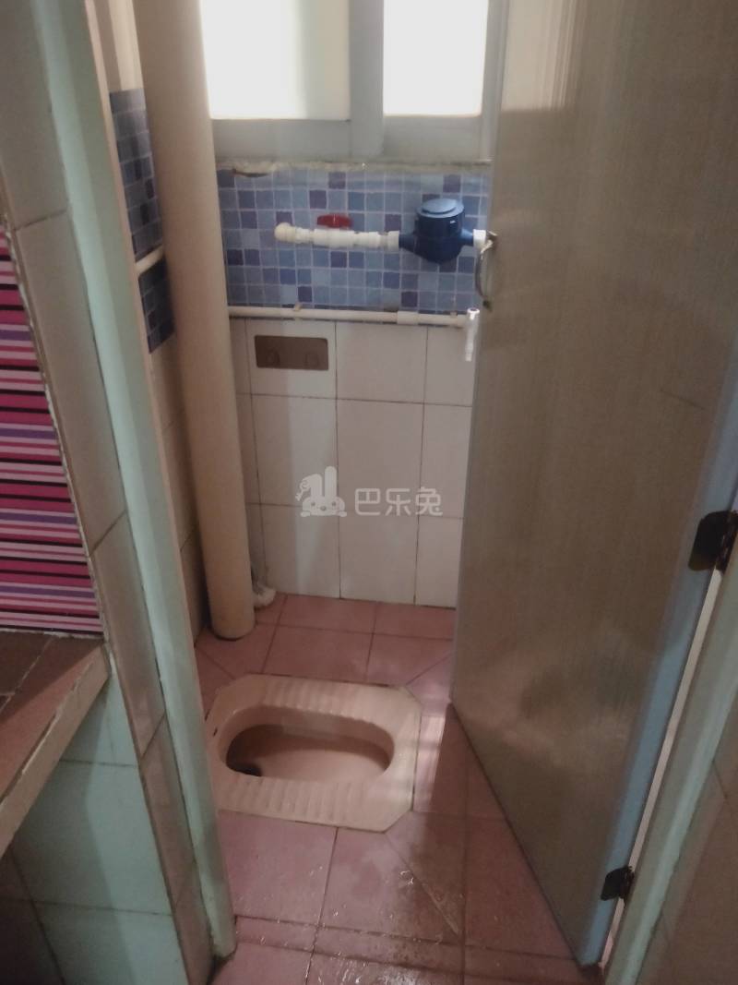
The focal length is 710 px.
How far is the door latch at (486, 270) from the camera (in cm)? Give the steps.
Opposite edges: (488, 231), (481, 306)
True span ~ 11.7 cm
Span in pixels = sqrt((488 - 481)**2 + (306 - 231)**2) = 75 px
Distance from the camera = focal length * true span / span in pixels = 710 * 11.7 / 75 = 110.8 cm
